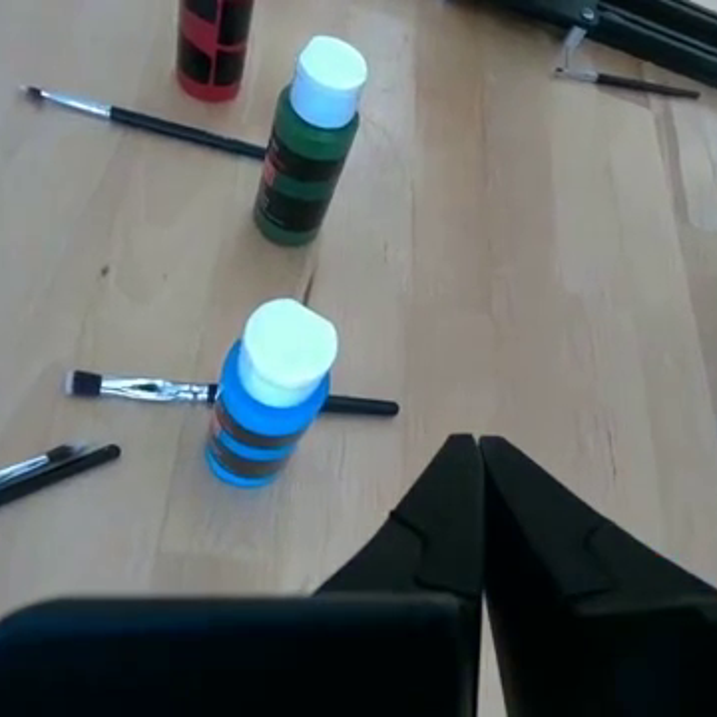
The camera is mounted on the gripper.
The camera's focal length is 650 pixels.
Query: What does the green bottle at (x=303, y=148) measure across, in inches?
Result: 1.3
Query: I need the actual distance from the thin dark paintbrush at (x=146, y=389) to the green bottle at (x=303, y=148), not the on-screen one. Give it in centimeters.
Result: 11.7
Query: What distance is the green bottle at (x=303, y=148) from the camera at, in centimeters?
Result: 26.1
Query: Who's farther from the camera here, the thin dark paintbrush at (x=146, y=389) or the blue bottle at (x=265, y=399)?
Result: thin dark paintbrush
